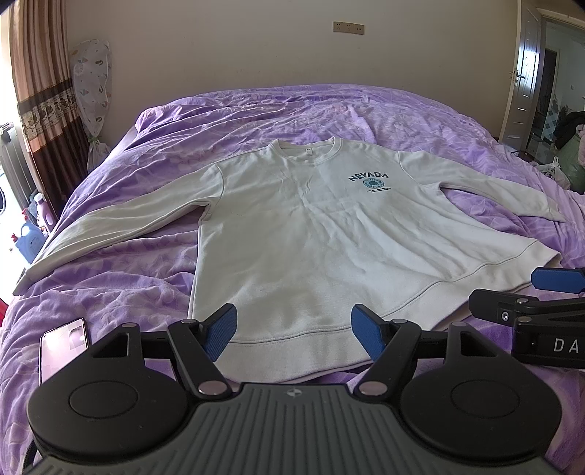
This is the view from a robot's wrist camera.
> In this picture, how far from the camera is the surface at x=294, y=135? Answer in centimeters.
73.8
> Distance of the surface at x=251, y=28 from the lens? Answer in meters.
1.477
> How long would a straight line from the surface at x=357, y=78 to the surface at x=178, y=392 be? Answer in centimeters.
229.3
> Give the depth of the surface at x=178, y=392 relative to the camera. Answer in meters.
0.056
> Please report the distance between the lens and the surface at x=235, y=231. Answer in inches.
16.2
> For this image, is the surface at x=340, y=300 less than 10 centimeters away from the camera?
nope
